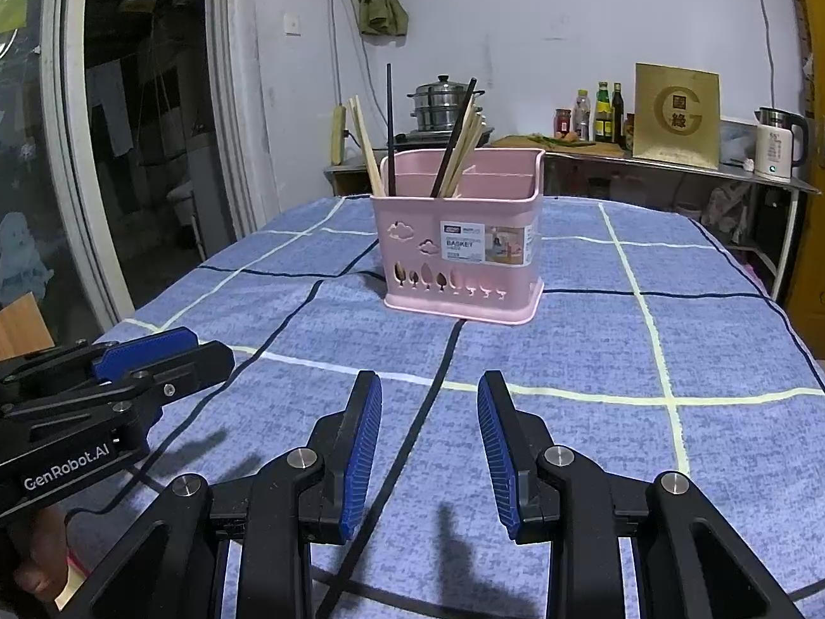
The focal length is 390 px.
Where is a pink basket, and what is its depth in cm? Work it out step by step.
Position in the image: (462, 256)
Edge pixels: (379, 235), (538, 236)
Size in pixels = √((538 - 379)² + (236 - 235)²) = 159 px
Real size ≈ 14.2 cm
Distance = focal length × real size / size in pixels = 390 × 14.2 / 159 = 34.8 cm
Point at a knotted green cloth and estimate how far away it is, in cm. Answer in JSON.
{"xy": [381, 12], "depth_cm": 145.4}
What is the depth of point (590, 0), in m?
1.20
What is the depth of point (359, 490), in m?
0.08
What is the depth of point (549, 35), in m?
1.35
